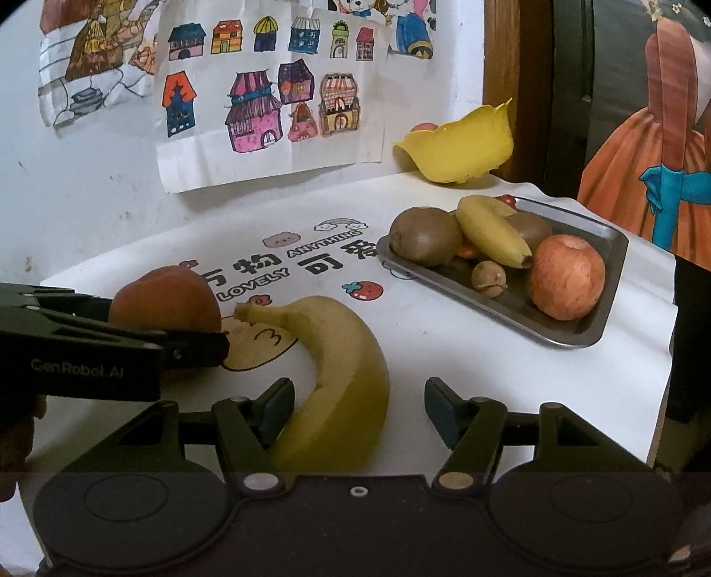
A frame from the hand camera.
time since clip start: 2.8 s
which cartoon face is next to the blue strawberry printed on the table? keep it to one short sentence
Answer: the strawberry printed on the table is red, not blue.
Which one is closer to the lens, pixel (396, 421) or pixel (536, 272), in this image?
Answer: Pixel (396, 421)
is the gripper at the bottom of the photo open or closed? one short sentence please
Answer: the gripper at the bottom is open, with its two jaws spread apart.
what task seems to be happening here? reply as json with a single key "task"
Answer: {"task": "picking up fruit from the table, probably to put it in the metal tray"}
From this vantage point, how far off is the curved yellow banana @ (347, 377)?
Answer: 4.9 in
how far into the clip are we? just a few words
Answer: 2.8 s in
